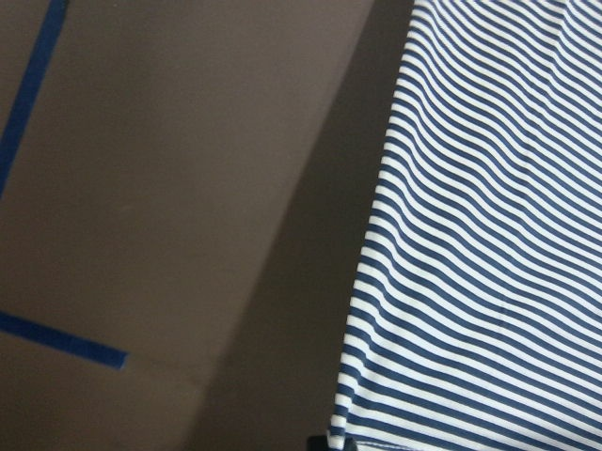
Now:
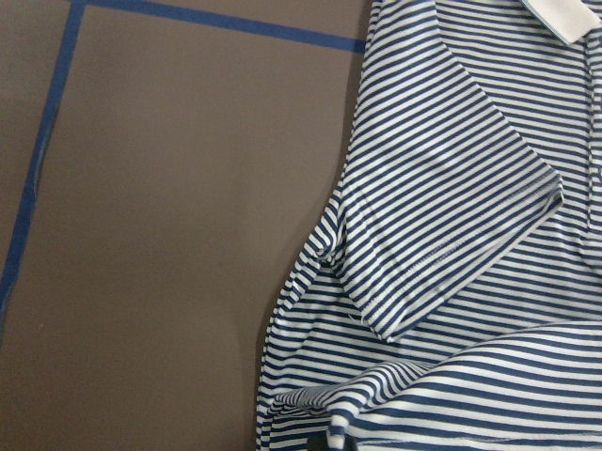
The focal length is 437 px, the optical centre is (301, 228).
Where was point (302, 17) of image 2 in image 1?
out of view
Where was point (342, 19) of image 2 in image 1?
out of view
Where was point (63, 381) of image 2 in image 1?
[126, 81]
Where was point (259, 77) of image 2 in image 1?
out of view
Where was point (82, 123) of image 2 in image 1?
out of view
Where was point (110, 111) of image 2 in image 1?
out of view
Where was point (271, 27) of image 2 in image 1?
out of view
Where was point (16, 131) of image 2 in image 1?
out of view
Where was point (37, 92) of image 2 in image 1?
out of view
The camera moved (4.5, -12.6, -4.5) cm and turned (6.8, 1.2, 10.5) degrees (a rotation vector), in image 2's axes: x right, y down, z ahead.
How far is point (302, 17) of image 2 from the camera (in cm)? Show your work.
Same point in image 1: out of view, so can't triangulate
Depth by eye ≈ 31.5 cm
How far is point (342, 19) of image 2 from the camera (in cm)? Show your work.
Same point in image 1: out of view, so can't triangulate
Depth by eye ≈ 31.7 cm
